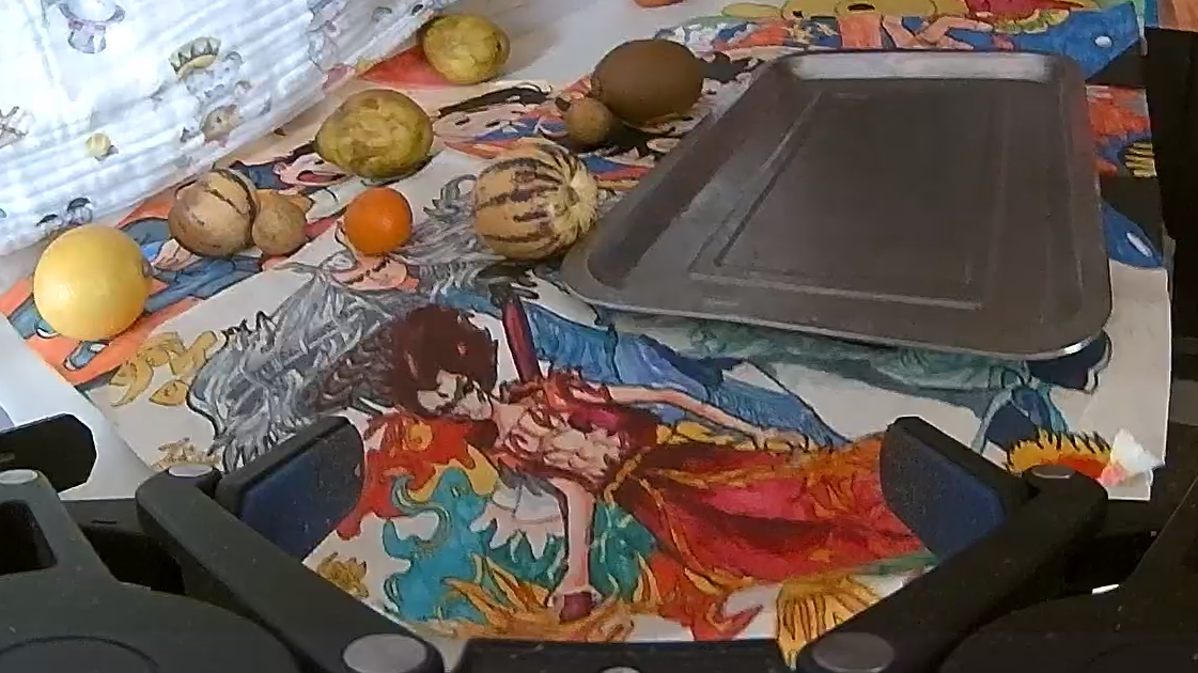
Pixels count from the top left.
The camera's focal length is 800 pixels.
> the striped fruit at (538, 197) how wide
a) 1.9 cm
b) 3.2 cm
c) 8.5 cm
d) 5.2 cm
d)
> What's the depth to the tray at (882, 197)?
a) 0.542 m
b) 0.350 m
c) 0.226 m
b)
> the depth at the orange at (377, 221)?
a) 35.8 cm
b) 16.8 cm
a)
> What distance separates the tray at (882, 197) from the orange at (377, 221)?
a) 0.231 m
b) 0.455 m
a)
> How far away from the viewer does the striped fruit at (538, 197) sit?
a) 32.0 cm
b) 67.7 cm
a)
